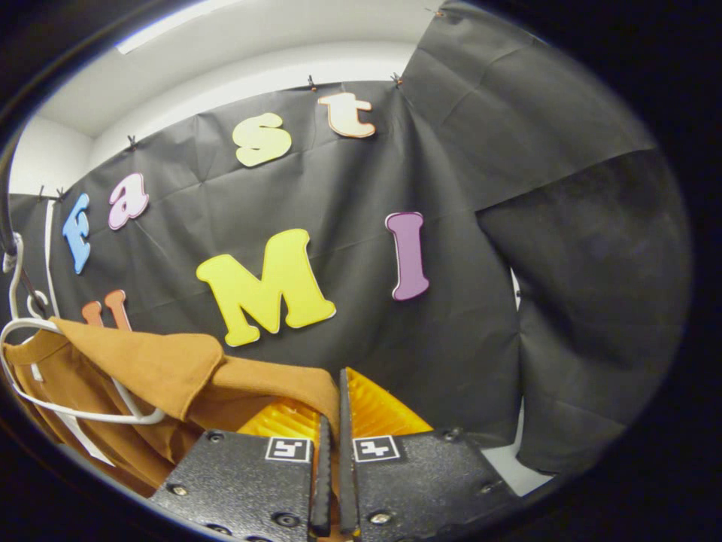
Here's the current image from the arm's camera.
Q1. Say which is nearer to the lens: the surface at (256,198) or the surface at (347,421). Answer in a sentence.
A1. I'd say the surface at (347,421).

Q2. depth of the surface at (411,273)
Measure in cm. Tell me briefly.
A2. 72.5 cm from the camera.

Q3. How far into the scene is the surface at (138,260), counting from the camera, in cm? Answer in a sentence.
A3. Its depth is about 54.0 cm.

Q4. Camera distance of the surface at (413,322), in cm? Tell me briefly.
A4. Close to 74.2 cm.

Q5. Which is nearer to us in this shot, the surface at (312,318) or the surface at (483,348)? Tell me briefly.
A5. Going with the surface at (312,318).

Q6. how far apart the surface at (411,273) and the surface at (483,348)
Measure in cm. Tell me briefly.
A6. Best guess: 43.4 cm.

